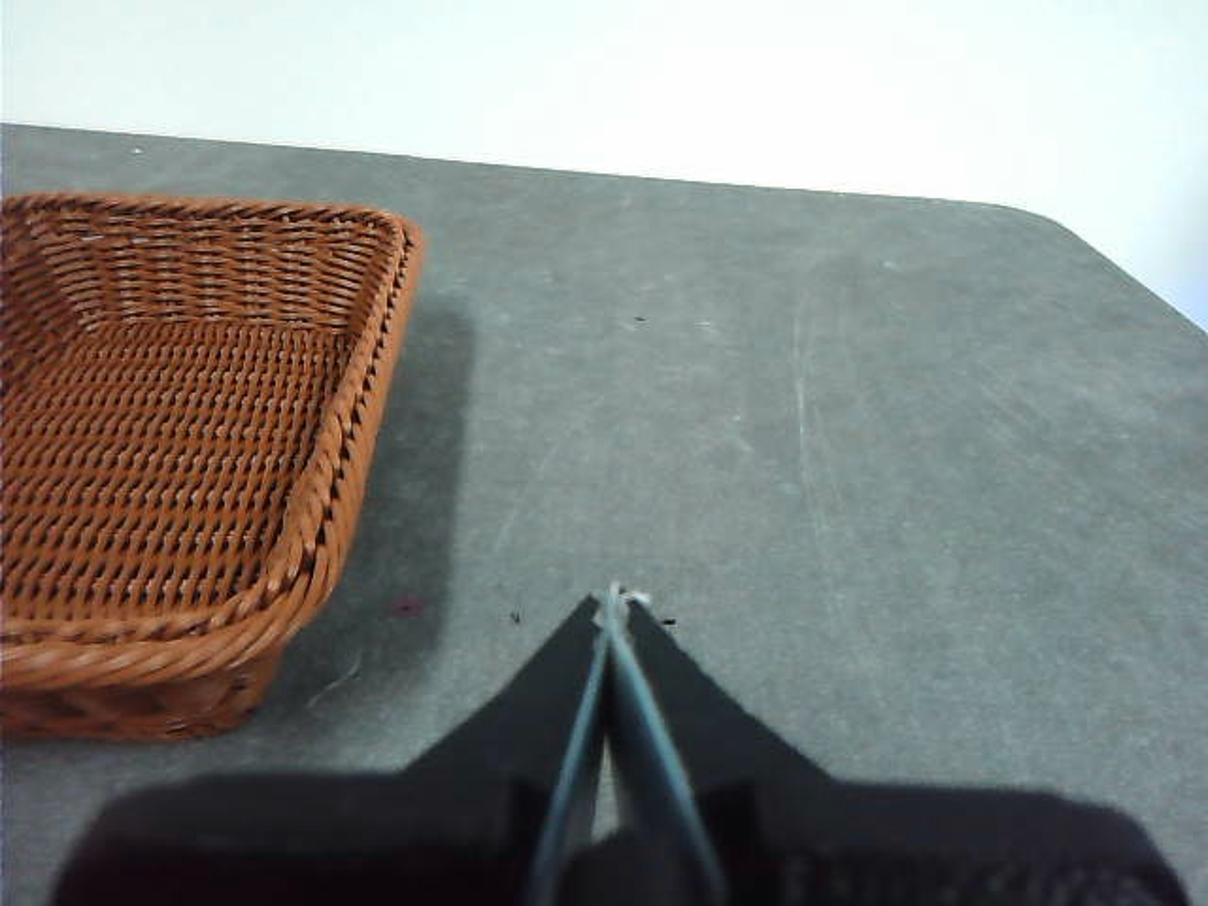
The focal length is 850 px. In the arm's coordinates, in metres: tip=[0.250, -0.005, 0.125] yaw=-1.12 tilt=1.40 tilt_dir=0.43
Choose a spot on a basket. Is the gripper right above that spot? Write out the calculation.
Basket: pixel (199, 353)
Spot straight below the gripper: below the picture
Error right in the picture: about -0.181 m
Error up in the picture: about 0.254 m
Picture right, in the arm's axes = (cos(yaw), sin(yaw)) = (cos(-1.12), sin(-1.12)) = (0.436, -0.900)
Picture up, in the arm's axes = (-sin(yaw), cos(yaw)) = (0.900, 0.436)
Move = error right * picture right + error up * picture up = -0.181 * (0.436, -0.900) + 0.254 * (0.900, 0.436) = (0.150, 0.274) m
Target = tip + move = (0.250, -0.005) + (0.150, 0.274) = (0.400, 0.269) m
Distance to move = sqrt(0.150^2 + 0.274^2) = 0.312 m
Lined up (within 0.02 m)? 0.312 >= 0.02, so no
